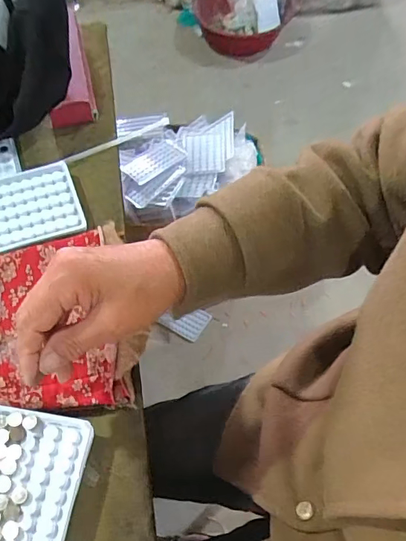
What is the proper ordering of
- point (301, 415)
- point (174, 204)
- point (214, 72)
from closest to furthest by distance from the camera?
point (301, 415)
point (174, 204)
point (214, 72)

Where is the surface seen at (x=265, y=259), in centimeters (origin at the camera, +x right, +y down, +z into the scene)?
(4.2, -0.4, 32.8)

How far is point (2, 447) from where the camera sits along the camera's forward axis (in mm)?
301

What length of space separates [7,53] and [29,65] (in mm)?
23

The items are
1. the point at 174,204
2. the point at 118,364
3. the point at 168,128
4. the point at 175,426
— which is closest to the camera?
the point at 118,364

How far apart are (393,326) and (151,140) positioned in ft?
3.026

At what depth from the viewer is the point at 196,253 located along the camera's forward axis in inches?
11.74

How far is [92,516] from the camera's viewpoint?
0.969 feet

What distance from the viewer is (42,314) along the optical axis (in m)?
0.259

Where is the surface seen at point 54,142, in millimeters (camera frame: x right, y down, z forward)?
(-175, -142, 528)

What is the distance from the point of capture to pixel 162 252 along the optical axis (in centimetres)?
29.5

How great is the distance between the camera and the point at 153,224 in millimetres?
1001

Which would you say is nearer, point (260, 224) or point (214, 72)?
point (260, 224)

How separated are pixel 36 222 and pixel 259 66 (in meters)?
1.519

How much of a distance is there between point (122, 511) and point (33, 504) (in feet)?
0.221

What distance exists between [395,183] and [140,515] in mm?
296

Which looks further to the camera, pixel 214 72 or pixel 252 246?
pixel 214 72

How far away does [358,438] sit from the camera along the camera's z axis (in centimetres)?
25.7

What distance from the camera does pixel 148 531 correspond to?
0.971ft

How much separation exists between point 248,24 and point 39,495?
1.857 m

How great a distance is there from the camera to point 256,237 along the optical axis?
31.6cm

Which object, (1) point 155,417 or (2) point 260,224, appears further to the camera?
(1) point 155,417

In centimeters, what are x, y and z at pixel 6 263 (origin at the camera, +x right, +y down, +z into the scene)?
(-18.7, -0.5, 40.4)
